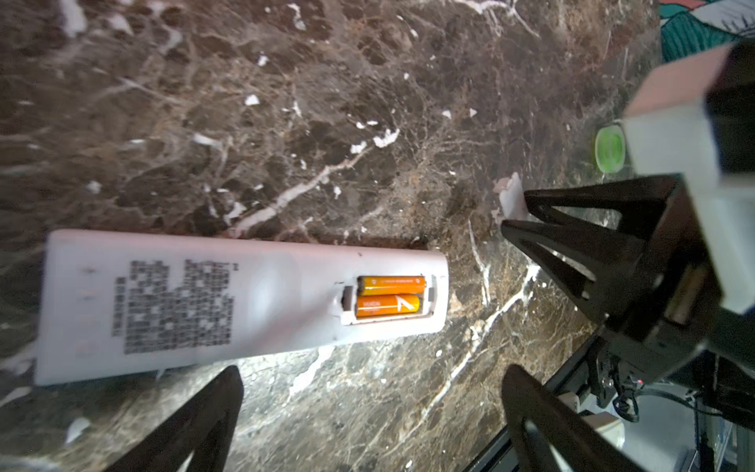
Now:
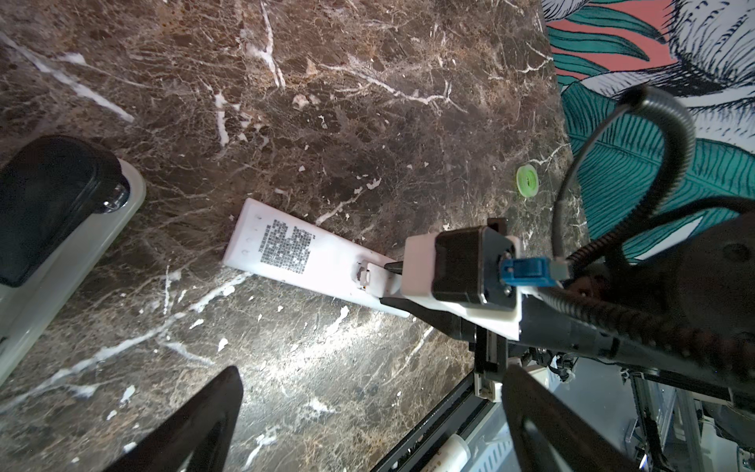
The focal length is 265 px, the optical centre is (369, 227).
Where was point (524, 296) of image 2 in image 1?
out of view
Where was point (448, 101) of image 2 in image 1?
[512, 14]
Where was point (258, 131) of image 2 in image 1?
[157, 16]
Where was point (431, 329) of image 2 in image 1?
[463, 363]
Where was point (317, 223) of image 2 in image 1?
[281, 202]
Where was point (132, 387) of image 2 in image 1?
out of view
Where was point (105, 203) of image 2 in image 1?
out of view
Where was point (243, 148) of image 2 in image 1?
[122, 46]
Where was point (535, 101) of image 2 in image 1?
[629, 34]
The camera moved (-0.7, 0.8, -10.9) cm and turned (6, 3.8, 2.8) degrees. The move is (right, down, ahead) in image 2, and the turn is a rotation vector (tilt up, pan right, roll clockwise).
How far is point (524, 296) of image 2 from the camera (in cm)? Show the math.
In image 1: out of view, so can't triangulate
Depth by eye ≈ 17.1 cm
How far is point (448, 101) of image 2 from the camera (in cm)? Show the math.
In image 1: (512, 14)
Lens distortion: small, but non-square pixels can throw off triangulation
Depth by eye ≈ 36.3 cm
